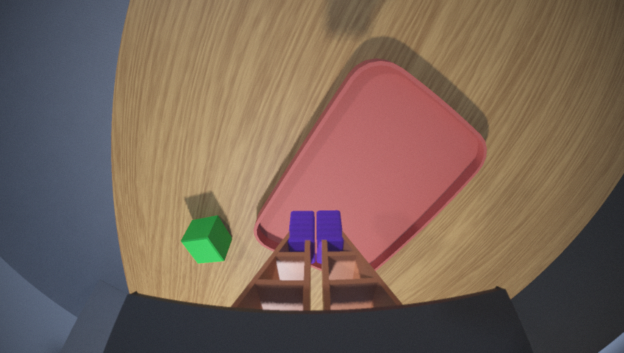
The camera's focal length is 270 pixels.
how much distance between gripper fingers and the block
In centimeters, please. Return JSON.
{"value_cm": 11.0}
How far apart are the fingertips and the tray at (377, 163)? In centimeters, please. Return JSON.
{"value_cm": 7.8}
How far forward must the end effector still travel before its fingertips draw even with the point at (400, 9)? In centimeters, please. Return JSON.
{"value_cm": 7.1}
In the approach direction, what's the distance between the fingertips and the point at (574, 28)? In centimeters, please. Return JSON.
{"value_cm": 6.6}
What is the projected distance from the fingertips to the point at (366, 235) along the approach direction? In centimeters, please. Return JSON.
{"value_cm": 6.4}
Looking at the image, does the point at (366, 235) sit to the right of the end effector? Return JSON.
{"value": true}
